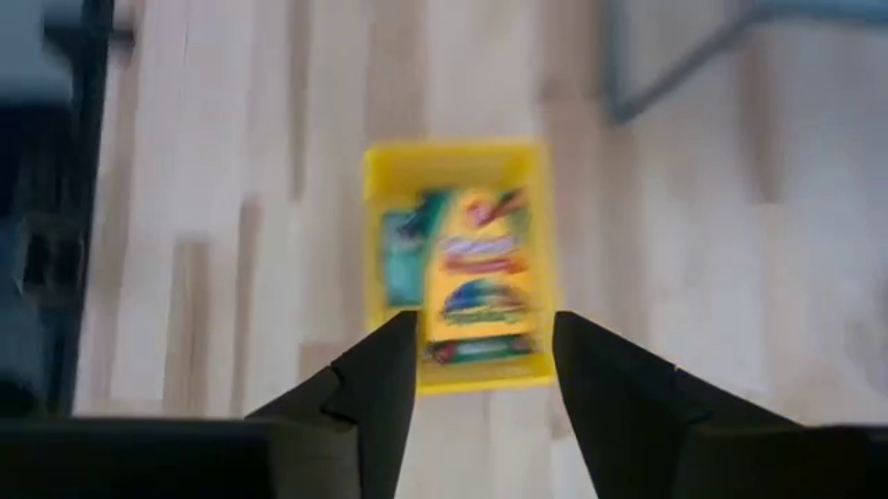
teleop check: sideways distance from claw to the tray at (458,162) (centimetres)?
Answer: Left by 0.2 cm
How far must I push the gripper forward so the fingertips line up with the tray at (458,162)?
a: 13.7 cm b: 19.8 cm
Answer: b
